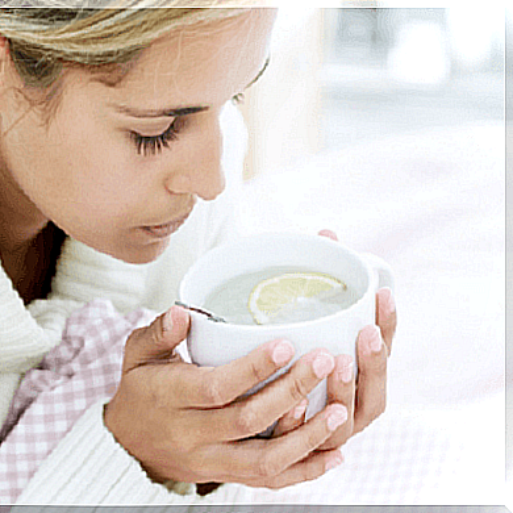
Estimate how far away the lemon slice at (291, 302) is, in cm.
87.9
